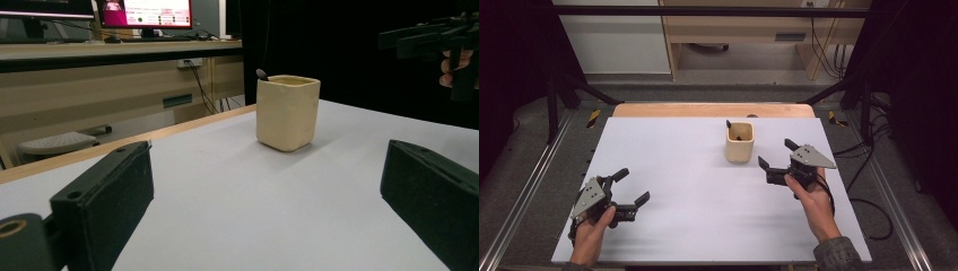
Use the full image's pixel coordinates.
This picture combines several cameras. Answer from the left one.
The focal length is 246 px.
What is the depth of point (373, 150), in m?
0.404
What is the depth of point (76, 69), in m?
1.190
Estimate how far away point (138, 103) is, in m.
1.464
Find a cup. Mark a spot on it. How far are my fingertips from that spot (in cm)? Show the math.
Where the fingertips would meet: at (260, 151), depth ≈ 11.4 cm
Cup: at (288, 111), depth ≈ 36.1 cm
Ahead = object depth − fingertip depth = 36.1 − 11.4 = 24.7 cm
Right of the fingertips ≈ 6.2 cm
Down from the fingertips ≈ -4.3 cm
Distance = √(ahead² + right² + down²) = √(24.7² + 6.2² + (-4.3)²) = 25.8 cm
